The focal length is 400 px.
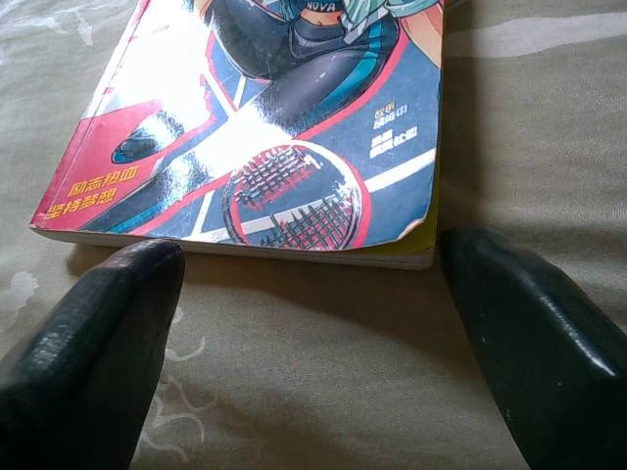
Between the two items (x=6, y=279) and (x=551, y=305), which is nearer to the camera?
(x=551, y=305)

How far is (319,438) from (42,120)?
19.3 centimetres

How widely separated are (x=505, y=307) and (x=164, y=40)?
0.173 metres

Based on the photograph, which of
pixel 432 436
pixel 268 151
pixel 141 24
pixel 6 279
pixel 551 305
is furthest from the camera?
pixel 141 24

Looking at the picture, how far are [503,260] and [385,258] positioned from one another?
0.108 feet

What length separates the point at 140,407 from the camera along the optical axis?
0.074 m

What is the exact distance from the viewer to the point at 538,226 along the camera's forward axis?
0.343 ft

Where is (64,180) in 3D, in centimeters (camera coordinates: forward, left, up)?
(15.0, 9.5, 2.0)

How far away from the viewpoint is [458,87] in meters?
0.127

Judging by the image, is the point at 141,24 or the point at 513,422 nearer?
the point at 513,422

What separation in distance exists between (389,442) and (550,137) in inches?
3.80

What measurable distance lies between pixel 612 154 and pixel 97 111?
0.184m

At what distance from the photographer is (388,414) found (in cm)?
10.4

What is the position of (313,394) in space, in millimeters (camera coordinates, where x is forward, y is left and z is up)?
(110, -1, -46)

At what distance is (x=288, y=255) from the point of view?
11.7cm

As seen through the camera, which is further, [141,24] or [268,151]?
[141,24]

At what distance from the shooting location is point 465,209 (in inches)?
4.42

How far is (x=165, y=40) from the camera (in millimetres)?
172

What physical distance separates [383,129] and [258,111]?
47mm

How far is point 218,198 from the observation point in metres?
0.128

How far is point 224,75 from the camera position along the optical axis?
0.151m

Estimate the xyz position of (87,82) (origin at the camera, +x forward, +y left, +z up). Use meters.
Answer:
(0.194, 0.111, 0.075)

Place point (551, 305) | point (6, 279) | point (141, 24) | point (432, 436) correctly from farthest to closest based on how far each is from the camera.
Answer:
point (141, 24), point (6, 279), point (432, 436), point (551, 305)
